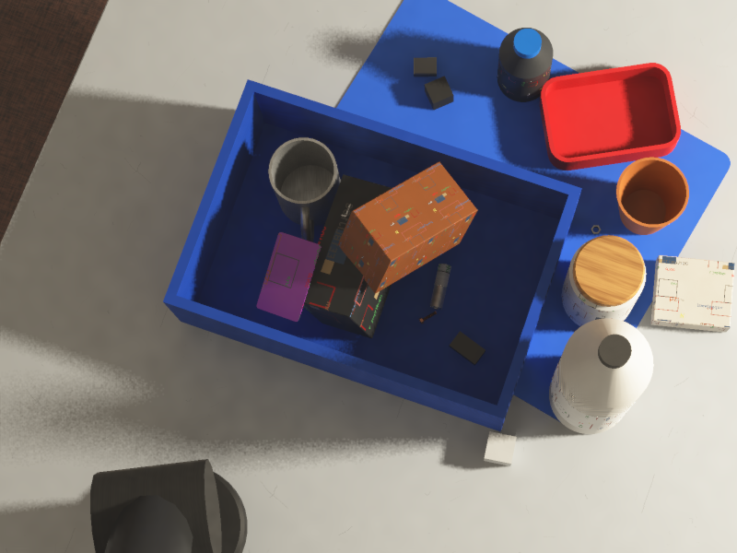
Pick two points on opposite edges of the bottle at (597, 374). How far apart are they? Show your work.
True size ≈ 8.4 cm
Edges: (564, 350), (634, 402)
Apparent size = √((634 - 564)² + (402 - 350)²) = 87 px
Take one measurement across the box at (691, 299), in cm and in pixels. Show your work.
True size ≈ 7.8 cm
Edges: (689, 328), (696, 259)
Apparent size = √((696 - 689)² + (328 - 259)²) = 69 px
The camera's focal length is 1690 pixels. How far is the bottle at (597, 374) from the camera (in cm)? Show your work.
Depth = focal length · true size / apparent size = 1690 · 8.4 / 87 = 163.2 cm
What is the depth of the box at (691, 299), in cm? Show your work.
Depth = focal length · true size / apparent size = 1690 · 7.8 / 69 = 191.0 cm
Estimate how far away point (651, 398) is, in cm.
186.3
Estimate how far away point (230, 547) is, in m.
1.82
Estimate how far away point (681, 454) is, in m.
1.85
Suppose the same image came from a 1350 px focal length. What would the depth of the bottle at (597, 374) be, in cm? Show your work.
Depth = focal length · true size / apparent size = 1350 · 8.4 / 87 = 130.3 cm
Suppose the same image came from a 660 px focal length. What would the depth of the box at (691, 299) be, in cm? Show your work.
Depth = focal length · true size / apparent size = 660 · 7.8 / 69 = 74.6 cm
